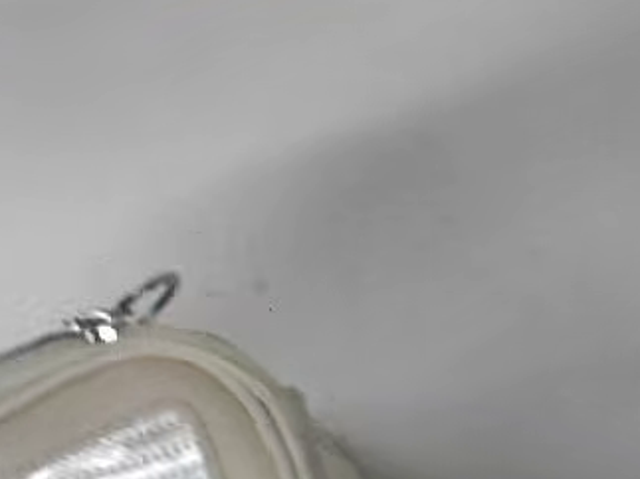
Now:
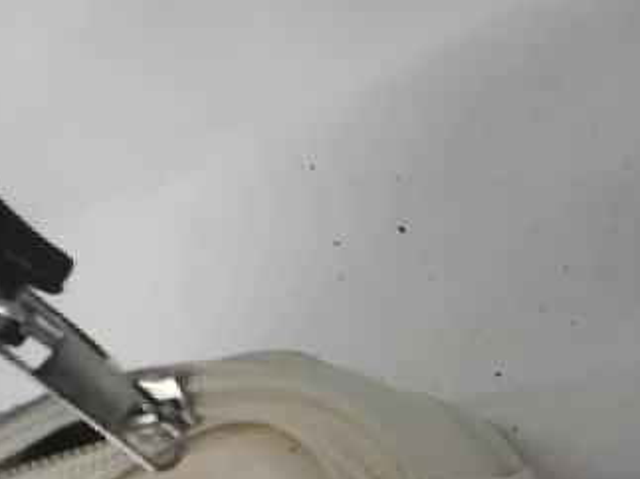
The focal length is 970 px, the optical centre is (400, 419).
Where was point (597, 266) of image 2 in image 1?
[407, 321]
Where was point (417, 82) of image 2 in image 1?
[283, 188]
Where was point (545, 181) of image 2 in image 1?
[372, 262]
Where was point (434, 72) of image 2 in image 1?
[296, 182]
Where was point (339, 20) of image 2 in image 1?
[227, 141]
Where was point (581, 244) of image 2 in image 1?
[396, 306]
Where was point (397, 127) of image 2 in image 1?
[267, 218]
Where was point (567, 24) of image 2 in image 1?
[389, 158]
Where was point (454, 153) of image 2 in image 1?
[308, 239]
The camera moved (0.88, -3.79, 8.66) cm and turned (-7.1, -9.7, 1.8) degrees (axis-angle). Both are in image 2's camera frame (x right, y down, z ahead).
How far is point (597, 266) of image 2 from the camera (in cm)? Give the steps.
Match in image 1: (407, 321)
Lens distortion: small
With the camera's turn undone = (407, 321) rotated by (7.1, 9.7, -1.8) degrees = (570, 192)
Parallax in y = 192 − 266 = -74 px
Pixels from centre = 192 − 419 = -227 px
Depth = (focal length × move down − pixels from centre × move ahead) / parallax = (970 × (-3.79) − (-227) × 8.66) / (-74) = (-3676.3 − (-1965.82)) / (-74) = -1710.48 / (-74) = 23.1 cm
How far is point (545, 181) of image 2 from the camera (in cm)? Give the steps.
Match in image 1: (372, 262)
Lens distortion: small
With the camera's turn undone = (372, 262) rotated by (7.1, 9.7, -1.8) degrees = (532, 131)
Parallax in y = 131 − 181 = -50 px
Pixels from centre = 131 − 419 = -288 px
Depth = (focal length × move down − pixels from centre × move ahead) / parallax = (970 × (-3.79) − (-288) × 8.66) / (-50) = (-3676.3 − (-2494.08)) / (-50) = -1182.22 / (-50) = 23.6 cm
